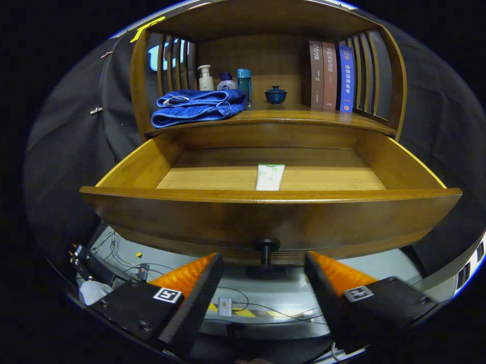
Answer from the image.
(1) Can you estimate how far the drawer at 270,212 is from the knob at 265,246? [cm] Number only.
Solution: 5.0
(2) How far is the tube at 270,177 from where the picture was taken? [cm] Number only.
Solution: 30.0
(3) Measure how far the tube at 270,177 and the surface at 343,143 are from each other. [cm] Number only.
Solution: 25.3
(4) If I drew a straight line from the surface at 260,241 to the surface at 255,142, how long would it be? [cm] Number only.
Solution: 32.4
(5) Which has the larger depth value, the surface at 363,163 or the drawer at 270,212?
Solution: surface at 363,163
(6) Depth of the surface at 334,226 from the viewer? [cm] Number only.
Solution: 12.8
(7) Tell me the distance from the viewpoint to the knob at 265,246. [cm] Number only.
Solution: 14.9
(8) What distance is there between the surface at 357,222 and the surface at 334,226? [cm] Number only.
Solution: 2.4
